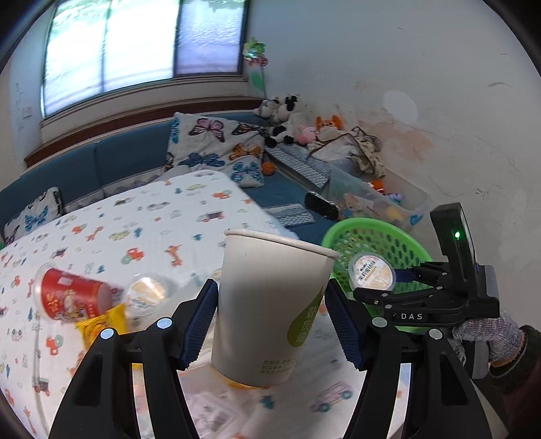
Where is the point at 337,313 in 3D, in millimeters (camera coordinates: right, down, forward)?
(33, 41, 92)

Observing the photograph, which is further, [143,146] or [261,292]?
[143,146]

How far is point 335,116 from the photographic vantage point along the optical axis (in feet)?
3.462

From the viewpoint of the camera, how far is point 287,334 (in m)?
0.091

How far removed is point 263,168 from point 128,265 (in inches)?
42.20

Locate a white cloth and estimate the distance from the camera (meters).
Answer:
(135,216), 0.390 meters

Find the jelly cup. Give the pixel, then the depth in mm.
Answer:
(371, 272), 250 mm

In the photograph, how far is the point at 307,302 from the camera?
92 mm

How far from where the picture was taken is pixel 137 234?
0.347 m

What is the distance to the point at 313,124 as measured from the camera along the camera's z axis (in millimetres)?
1157

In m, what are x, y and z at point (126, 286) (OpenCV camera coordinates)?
(-0.221, 0.087, 0.259)

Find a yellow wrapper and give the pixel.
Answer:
(101, 328)

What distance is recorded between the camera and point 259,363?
8.9cm

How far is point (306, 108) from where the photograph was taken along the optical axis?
1200 millimetres

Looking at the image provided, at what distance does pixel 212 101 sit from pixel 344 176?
1.167 meters

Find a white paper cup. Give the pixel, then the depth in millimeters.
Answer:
(270, 310), 89 millimeters

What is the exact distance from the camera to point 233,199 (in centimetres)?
46.4

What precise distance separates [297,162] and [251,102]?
2.610 ft

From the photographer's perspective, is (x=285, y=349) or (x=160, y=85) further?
(x=160, y=85)

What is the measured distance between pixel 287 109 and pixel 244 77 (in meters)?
0.996

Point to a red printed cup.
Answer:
(72,297)

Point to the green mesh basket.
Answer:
(388,236)

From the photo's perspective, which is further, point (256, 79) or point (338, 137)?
point (256, 79)
